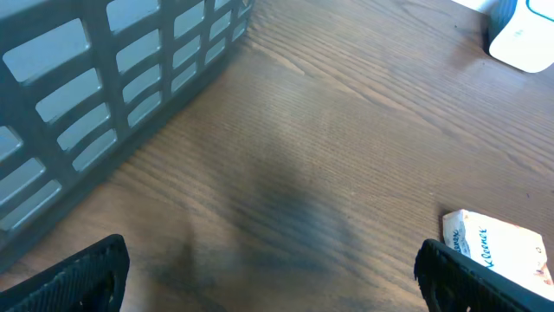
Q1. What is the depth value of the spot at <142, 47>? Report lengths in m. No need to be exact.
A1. About 0.14 metres from the camera.

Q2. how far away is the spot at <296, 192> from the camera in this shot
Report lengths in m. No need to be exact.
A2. The camera is 0.22 metres from the spot at <296, 192>.

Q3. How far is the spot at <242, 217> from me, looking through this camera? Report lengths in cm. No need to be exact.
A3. Roughly 20 centimetres.

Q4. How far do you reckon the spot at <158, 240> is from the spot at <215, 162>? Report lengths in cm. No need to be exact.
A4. Roughly 7 centimetres.

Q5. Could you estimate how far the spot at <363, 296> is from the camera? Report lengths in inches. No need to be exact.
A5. I'd estimate 7 inches.

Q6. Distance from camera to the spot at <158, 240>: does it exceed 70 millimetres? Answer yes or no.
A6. Yes.

